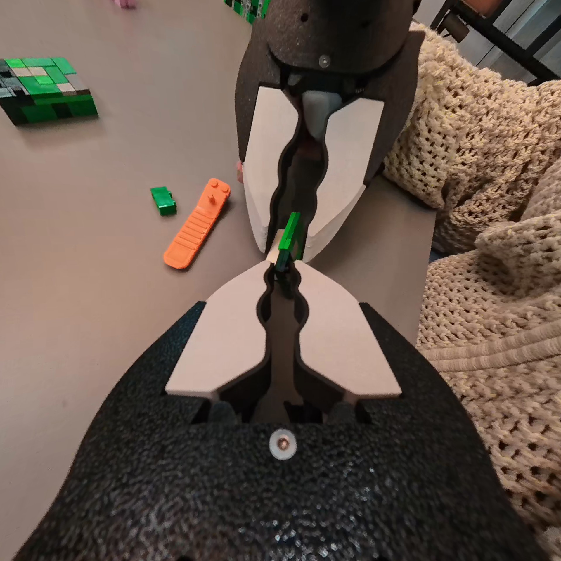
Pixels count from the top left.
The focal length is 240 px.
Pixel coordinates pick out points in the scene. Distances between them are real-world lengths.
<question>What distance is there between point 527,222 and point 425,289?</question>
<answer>9.0 cm</answer>
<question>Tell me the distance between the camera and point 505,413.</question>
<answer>11.7 cm</answer>
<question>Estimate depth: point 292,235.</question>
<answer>14.8 cm</answer>
